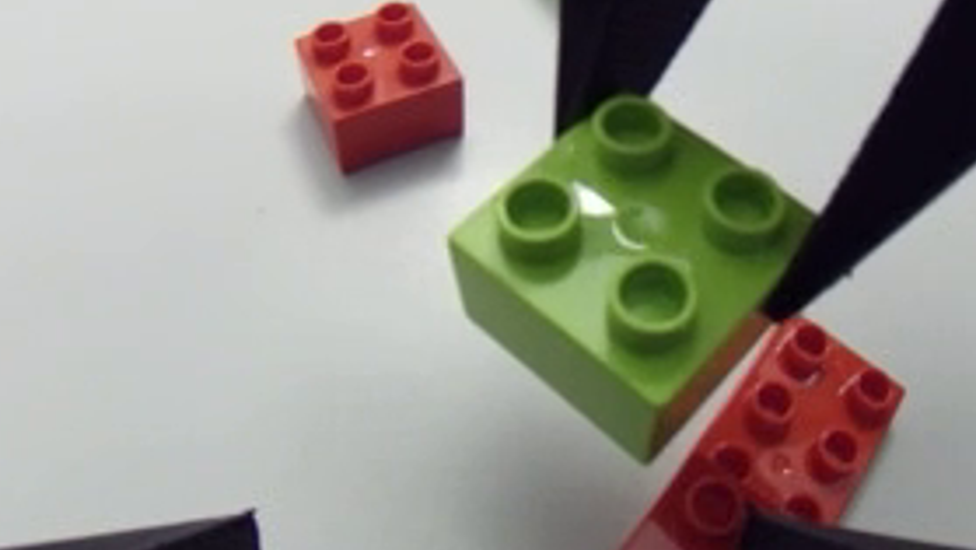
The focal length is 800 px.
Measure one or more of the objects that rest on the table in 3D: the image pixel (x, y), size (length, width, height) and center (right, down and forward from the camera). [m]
1. red toy brick: [383, 82]; [0.032, 0.032, 0.023]; [-0.026, -0.044, 0.181] m

